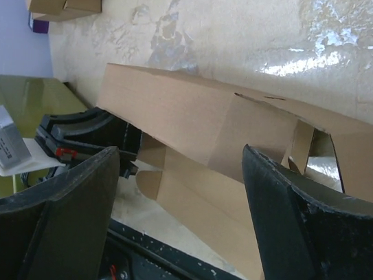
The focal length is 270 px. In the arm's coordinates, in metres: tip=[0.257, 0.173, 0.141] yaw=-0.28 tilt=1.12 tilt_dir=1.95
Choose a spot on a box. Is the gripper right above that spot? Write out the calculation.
Box: pixel (183, 115)
Spot straight below the gripper: (216, 145)
Offset right in the picture ≈ -0.032 m
Offset up in the picture ≈ 0.016 m
Picture right, in the arm's axes = (cos(yaw), sin(yaw)) = (cos(-0.28), sin(-0.28)) = (0.961, -0.276)
Picture up, in the arm's axes = (-sin(yaw), cos(yaw)) = (0.276, 0.961)
Move = offset right × picture right + offset up × picture up = -0.032 × (0.961, -0.276) + 0.016 × (0.276, 0.961) = (-0.026, 0.024) m
New position = tip + move = (0.257, 0.173) + (-0.026, 0.024) = (0.231, 0.197) m
Length of the move = √((-0.026)² + 0.024²) = 0.035 m
Lined up (within 0.02 m)? 0.035 ≥ 0.02, so no
